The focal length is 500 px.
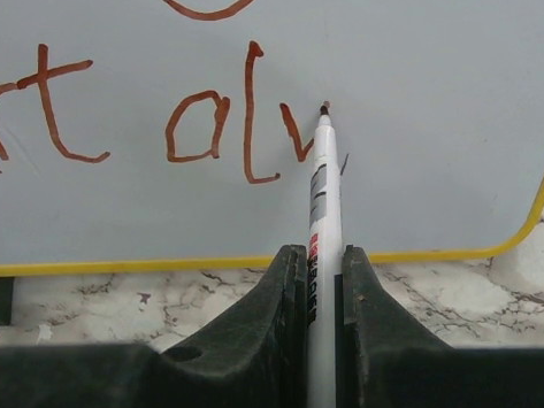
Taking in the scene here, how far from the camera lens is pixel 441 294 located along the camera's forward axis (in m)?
0.269

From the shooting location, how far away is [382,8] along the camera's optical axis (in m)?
0.176

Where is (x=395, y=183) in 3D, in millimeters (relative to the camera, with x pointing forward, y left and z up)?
(218, -55, 9)

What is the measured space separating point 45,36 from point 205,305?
144 millimetres

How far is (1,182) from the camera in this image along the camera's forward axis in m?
0.209

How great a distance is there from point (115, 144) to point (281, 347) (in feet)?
0.462

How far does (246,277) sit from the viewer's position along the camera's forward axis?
0.267m

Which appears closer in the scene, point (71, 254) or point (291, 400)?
point (291, 400)

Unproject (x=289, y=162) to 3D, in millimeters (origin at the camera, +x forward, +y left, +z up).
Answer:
(210, -8, 17)

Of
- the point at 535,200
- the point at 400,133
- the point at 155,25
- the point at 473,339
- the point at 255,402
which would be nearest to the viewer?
the point at 255,402

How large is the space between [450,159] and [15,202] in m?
0.181

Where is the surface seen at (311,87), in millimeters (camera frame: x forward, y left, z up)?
(192, -16, 45)

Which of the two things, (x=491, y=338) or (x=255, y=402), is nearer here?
(x=255, y=402)

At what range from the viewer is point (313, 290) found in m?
0.128

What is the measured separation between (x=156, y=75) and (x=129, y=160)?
0.039 metres

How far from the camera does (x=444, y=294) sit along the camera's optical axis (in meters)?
0.269

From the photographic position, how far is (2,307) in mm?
244

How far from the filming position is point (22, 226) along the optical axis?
0.730 feet

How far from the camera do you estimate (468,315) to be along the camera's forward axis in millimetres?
266

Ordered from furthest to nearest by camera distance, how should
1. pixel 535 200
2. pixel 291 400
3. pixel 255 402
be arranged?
pixel 535 200 → pixel 291 400 → pixel 255 402

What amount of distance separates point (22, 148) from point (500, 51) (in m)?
0.186

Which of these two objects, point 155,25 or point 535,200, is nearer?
point 155,25

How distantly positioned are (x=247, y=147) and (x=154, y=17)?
0.059 m
